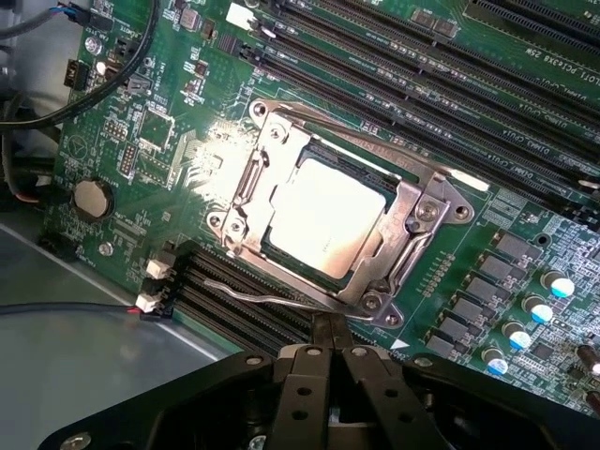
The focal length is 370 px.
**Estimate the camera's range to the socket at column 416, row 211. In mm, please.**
147

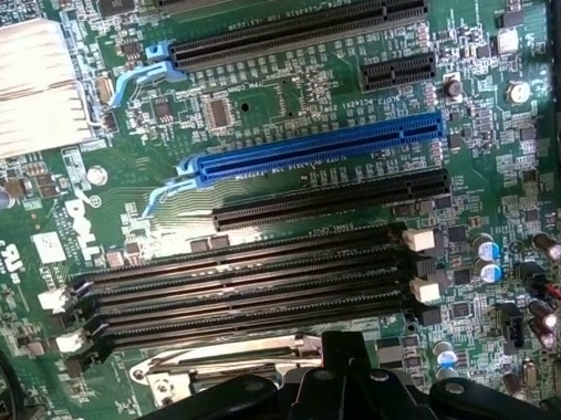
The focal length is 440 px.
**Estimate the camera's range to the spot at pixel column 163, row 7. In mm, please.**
153

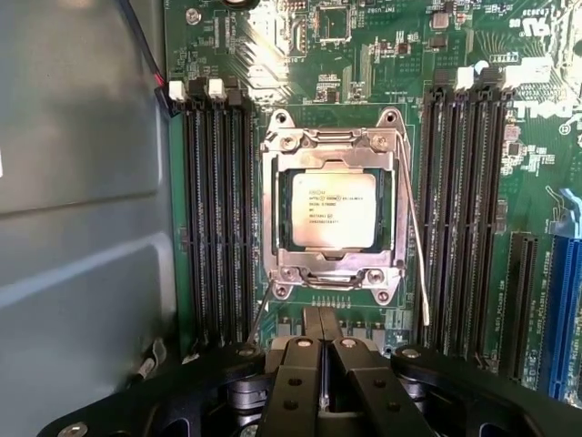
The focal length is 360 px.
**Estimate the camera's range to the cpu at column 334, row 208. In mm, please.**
186

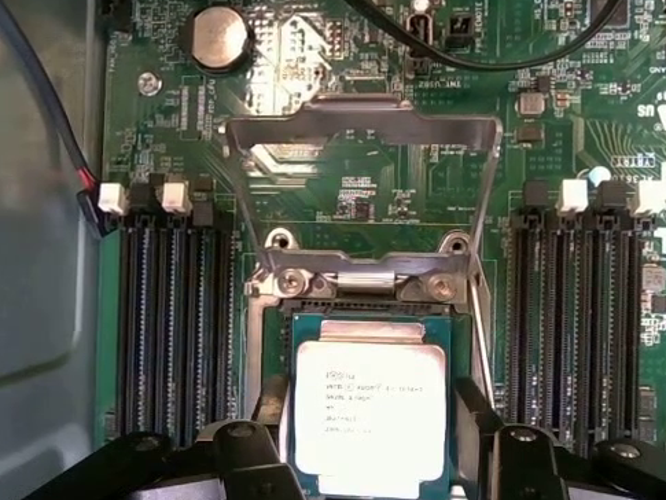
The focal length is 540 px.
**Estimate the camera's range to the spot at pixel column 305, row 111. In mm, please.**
114

